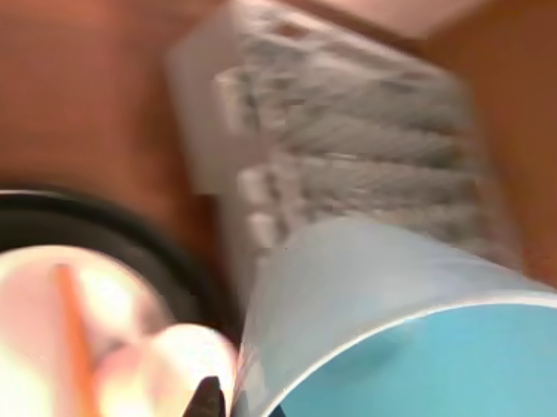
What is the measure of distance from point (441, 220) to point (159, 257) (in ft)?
1.333

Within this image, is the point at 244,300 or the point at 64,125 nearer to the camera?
the point at 64,125

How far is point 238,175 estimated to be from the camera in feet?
1.448

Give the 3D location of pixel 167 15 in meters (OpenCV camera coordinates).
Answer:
(-0.120, -0.207, 0.518)

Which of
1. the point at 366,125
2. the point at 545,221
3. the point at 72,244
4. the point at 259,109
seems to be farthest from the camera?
the point at 545,221

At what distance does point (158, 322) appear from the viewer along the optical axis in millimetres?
383

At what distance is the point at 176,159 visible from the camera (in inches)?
18.25

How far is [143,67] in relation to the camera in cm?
47.1

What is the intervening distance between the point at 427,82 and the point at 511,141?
9.56 inches

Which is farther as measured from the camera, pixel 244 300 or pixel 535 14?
pixel 535 14

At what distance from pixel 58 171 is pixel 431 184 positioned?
474 mm

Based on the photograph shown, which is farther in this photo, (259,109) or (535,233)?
(535,233)

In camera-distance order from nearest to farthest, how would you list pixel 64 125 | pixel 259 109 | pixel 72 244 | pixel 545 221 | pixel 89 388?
1. pixel 89 388
2. pixel 72 244
3. pixel 64 125
4. pixel 259 109
5. pixel 545 221

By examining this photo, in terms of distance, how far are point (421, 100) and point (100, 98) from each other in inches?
17.91

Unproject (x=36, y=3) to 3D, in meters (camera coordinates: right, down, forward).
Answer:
(-0.209, -0.177, 0.406)

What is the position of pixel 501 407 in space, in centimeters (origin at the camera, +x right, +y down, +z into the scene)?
(5.3, 4.8, 11.7)

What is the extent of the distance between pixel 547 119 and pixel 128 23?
696 millimetres

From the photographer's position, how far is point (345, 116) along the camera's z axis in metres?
0.538

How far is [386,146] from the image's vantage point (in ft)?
1.945

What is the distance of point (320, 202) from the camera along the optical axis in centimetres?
47.3

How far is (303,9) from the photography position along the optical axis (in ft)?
2.396

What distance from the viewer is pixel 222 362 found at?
0.316 metres

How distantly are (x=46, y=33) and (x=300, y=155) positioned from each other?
24.9 cm
